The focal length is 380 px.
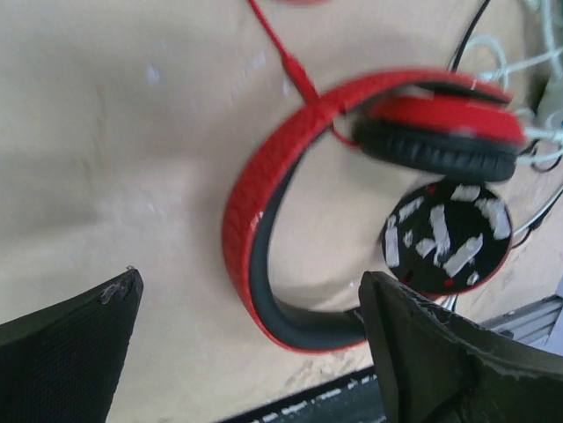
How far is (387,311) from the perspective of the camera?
0.381 ft

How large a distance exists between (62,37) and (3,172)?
0.06 m

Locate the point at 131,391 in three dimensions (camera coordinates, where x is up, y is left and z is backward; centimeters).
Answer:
(-10.5, 8.7, -21.7)

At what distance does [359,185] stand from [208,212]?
0.11 m

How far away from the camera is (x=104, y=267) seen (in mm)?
182

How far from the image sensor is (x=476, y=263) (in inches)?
9.84

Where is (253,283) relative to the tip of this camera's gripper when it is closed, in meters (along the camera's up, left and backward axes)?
(-0.010, 0.005, -0.044)

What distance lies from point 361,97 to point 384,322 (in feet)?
0.36

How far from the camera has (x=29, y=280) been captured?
165 mm

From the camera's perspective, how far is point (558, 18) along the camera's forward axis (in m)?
0.29

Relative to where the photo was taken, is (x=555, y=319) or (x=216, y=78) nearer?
(x=216, y=78)

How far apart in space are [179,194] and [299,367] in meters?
0.18

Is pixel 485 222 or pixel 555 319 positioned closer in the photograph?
pixel 485 222

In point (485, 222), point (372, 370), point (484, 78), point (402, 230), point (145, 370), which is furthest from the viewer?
point (372, 370)

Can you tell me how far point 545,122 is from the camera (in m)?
0.36

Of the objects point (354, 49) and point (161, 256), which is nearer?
point (161, 256)

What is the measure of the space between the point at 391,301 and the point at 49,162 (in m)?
0.14

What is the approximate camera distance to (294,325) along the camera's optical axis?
0.22 meters

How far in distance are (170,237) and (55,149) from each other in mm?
68

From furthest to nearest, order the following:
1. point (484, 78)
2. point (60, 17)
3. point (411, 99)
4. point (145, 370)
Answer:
point (484, 78) > point (145, 370) > point (411, 99) > point (60, 17)

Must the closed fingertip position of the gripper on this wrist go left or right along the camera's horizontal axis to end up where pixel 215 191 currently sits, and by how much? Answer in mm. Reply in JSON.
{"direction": "left", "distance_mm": 27}

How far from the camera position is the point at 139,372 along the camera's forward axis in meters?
0.21

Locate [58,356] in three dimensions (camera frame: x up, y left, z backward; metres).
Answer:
(-0.033, 0.051, -0.085)

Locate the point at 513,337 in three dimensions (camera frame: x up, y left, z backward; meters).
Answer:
(-0.191, -0.352, -0.569)

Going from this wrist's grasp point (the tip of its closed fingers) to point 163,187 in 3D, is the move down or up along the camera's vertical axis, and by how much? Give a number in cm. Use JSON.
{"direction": "up", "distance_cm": 3.8}

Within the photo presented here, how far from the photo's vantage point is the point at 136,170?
0.17 m

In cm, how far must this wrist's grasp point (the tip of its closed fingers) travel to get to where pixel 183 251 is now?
7.2
